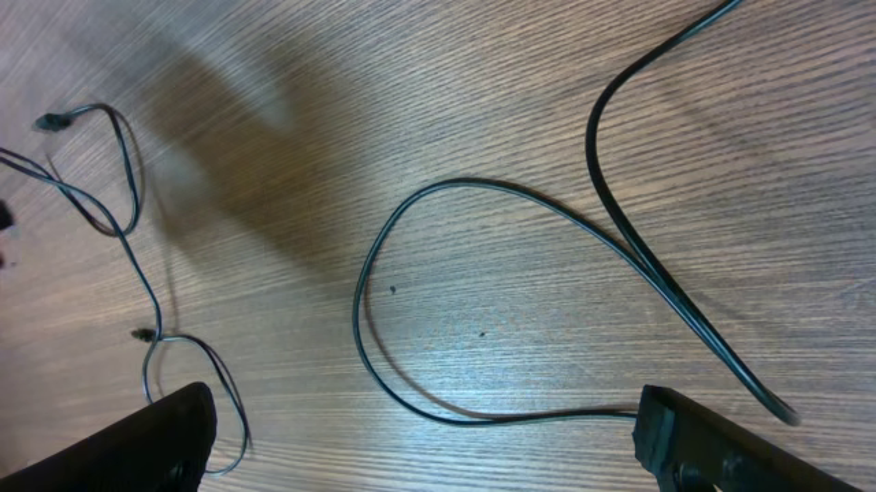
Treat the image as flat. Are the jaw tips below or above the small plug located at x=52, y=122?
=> Below
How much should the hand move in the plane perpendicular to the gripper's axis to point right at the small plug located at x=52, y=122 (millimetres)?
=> Left 289 mm; up 18 mm
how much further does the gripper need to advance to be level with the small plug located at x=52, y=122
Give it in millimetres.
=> 265 mm
